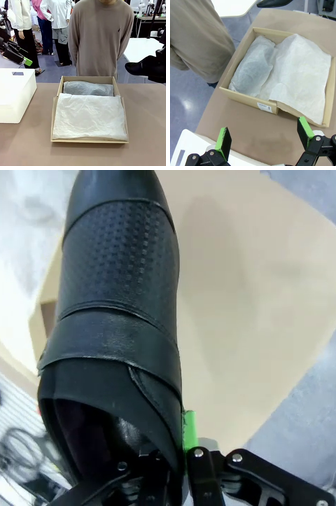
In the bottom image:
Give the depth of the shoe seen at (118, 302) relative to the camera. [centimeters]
Approx. 10.1 cm
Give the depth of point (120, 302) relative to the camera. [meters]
Approx. 0.101 m
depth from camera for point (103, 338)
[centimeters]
Approx. 9.1 cm
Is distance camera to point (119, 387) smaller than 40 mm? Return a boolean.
False
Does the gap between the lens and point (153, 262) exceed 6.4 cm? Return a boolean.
True
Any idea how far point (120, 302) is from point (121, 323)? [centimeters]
Approx. 0.9 cm
